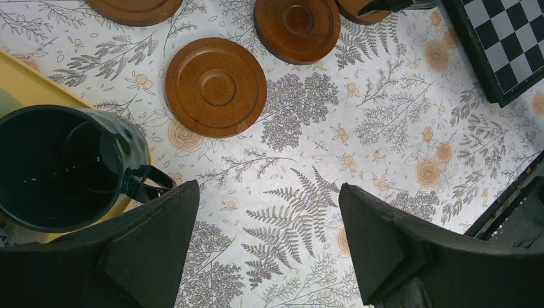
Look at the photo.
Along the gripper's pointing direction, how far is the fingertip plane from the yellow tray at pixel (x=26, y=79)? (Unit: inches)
About 5.5 inches
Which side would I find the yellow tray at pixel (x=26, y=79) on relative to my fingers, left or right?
Left
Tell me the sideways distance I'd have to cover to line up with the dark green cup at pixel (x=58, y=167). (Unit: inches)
Left by 7.3 inches
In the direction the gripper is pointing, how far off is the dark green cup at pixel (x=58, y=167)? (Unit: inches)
About 2.5 inches
